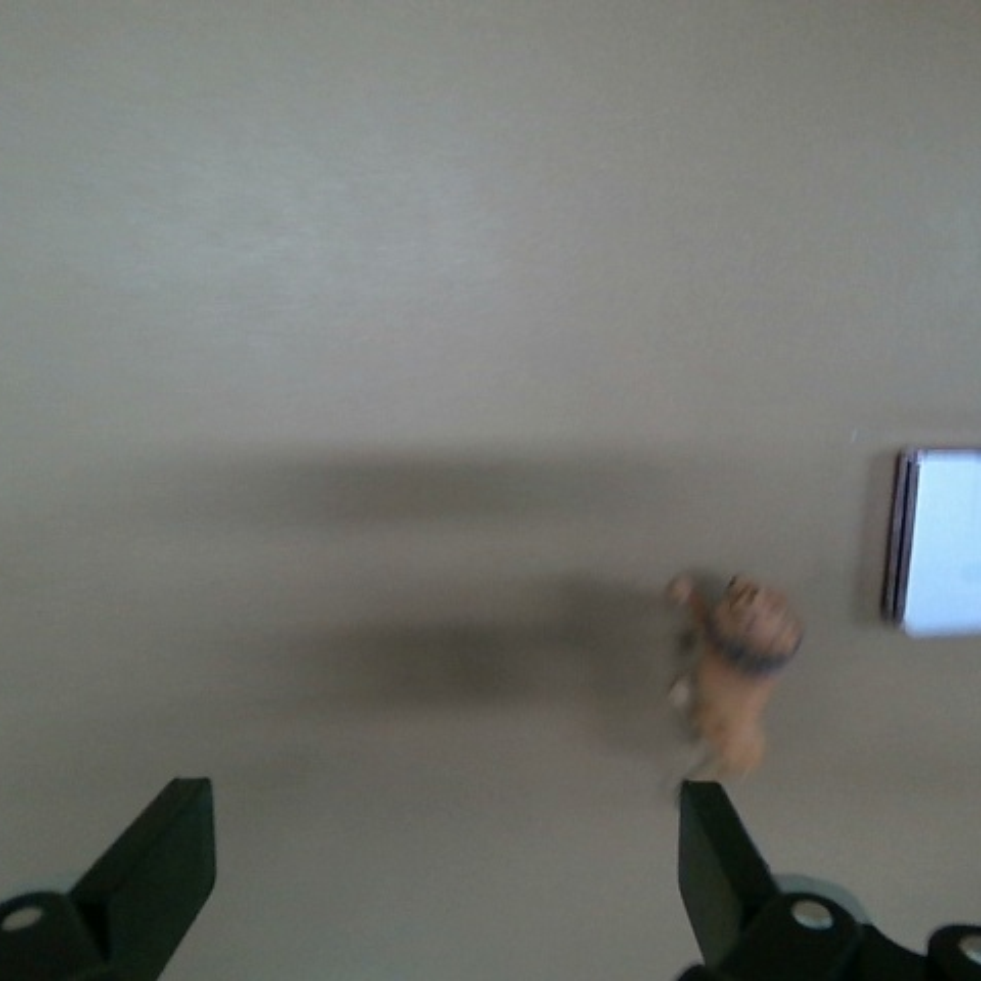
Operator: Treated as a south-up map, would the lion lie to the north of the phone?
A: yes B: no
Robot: A
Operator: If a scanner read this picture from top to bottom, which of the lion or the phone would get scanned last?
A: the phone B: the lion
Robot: B
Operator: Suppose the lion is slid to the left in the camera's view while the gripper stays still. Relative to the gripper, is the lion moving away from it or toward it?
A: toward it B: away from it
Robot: A
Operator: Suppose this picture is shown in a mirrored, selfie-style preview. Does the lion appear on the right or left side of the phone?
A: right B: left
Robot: A
